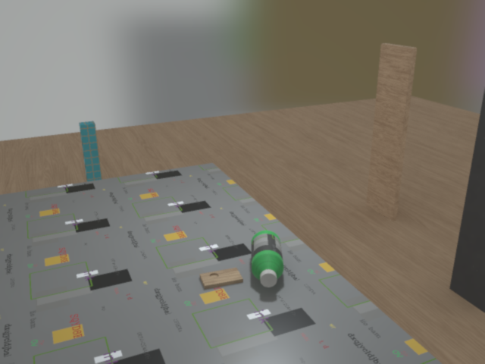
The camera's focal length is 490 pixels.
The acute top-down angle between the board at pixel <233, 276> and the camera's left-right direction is 18°.
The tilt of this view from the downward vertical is 68°.
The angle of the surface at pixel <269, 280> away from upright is 0°.
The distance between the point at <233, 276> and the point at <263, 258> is 7.5 centimetres.
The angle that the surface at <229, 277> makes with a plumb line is 88°.
